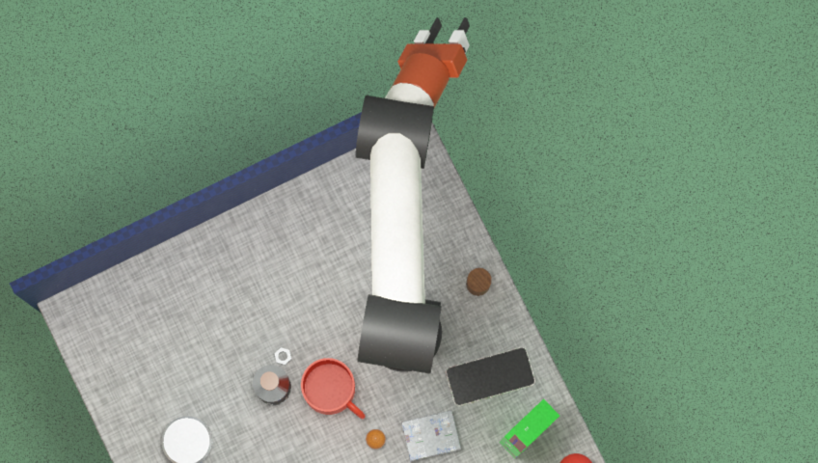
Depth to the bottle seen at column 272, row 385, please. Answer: about 371 centimeters
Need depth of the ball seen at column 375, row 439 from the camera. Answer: about 381 centimeters
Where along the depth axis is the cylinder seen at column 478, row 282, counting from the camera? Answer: about 383 centimeters
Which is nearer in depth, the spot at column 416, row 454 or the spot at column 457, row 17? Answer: the spot at column 416, row 454
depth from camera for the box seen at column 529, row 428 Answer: about 367 centimeters
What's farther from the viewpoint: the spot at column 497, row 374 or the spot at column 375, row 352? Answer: the spot at column 497, row 374
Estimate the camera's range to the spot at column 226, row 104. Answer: about 457 centimeters
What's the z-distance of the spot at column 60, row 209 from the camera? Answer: about 453 centimeters
